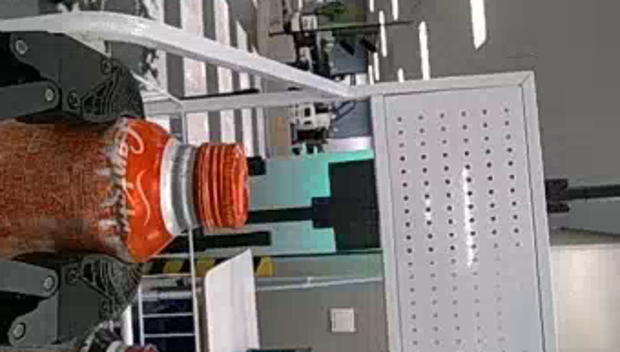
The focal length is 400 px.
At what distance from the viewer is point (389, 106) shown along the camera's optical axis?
50.0 centimetres

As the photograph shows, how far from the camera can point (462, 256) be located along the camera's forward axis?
0.49 meters

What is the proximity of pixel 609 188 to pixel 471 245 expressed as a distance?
1099 millimetres

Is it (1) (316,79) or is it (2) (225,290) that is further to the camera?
(2) (225,290)

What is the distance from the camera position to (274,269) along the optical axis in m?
2.19

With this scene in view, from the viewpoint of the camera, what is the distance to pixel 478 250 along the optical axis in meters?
0.49

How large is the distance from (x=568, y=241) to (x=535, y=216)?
194.9 centimetres

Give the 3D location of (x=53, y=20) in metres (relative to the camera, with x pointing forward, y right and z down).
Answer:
(0.263, -0.178, -0.108)

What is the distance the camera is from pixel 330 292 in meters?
2.10

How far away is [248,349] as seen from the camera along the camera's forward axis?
1500mm

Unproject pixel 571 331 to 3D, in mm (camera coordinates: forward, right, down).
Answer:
(1966, 1259, 751)

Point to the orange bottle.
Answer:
[50, 188]

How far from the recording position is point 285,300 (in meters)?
2.13

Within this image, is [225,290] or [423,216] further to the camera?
[225,290]

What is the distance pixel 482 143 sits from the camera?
492 millimetres

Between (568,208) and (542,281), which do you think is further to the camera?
(568,208)

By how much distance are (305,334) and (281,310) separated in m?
0.18

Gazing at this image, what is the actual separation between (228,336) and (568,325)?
65.76 inches
